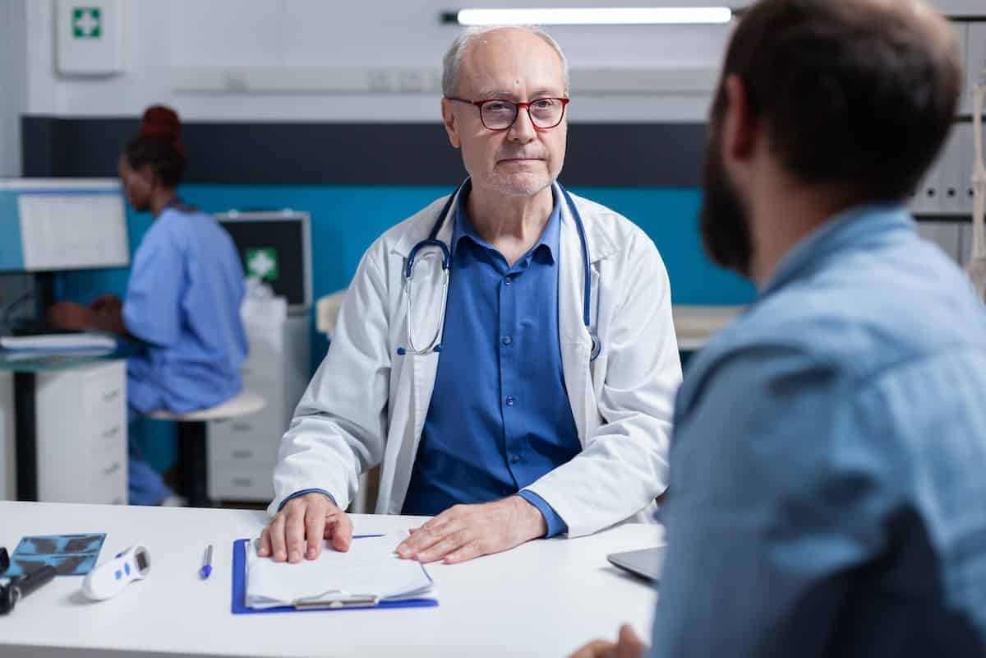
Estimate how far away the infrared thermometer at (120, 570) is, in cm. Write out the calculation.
Edge pixels: (82, 595), (150, 556)
Actual span parallel to the image plane ~ 8.7 cm
Span in the image = sqrt((150 - 82)**2 + (595 - 556)**2) = 78 px
Focal length ~ 1080 px
Distance from the camera = focal length * actual span / span in the image = 1080 * 8.7 / 78 = 120.5 cm
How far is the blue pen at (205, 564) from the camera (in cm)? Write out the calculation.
Edge pixels: (211, 544), (203, 580)
Actual span parallel to the image plane ~ 4.2 cm
Span in the image = sqrt((211 - 203)**2 + (580 - 544)**2) = 37 px
Distance from the camera = focal length * actual span / span in the image = 1080 * 4.2 / 37 = 122.6 cm
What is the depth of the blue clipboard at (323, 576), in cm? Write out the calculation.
Edge pixels: (232, 578), (428, 572)
Actual span parallel to the image plane ~ 21.4 cm
Span in the image = sqrt((428 - 232)**2 + (578 - 572)**2) = 196 px
Distance from the camera = focal length * actual span / span in the image = 1080 * 21.4 / 196 = 117.9 cm
